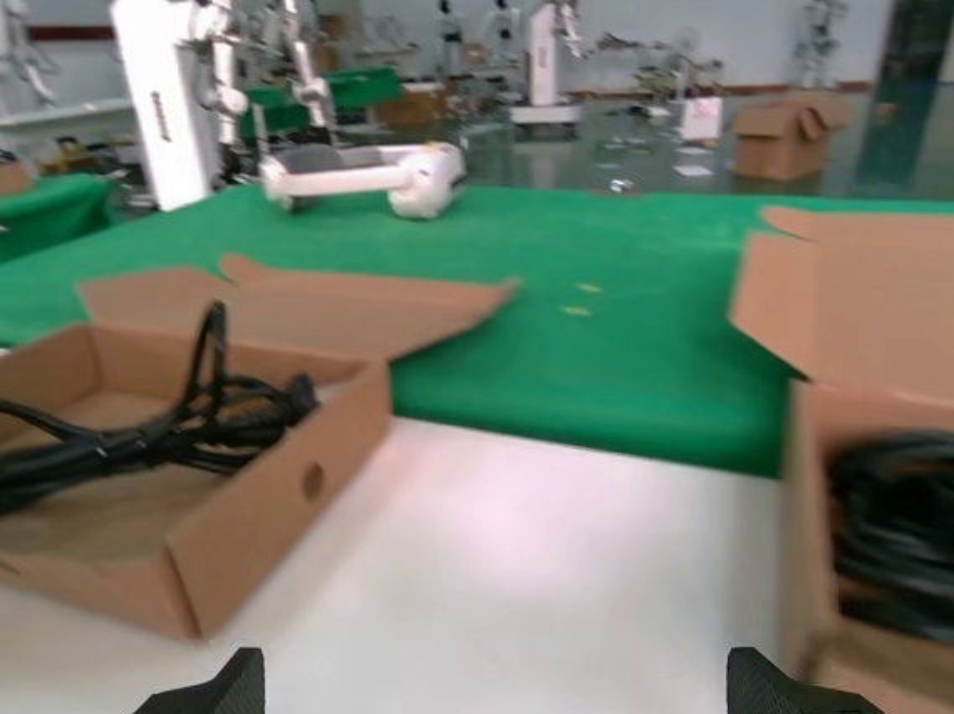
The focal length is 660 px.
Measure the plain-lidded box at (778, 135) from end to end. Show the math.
Real span ≈ 53.3 cm
Edges: (736, 135), (830, 135)
Span in pixels = 830 - 736 = 94 px
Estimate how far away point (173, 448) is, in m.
0.349
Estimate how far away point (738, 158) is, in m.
3.710
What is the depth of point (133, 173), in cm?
548.6
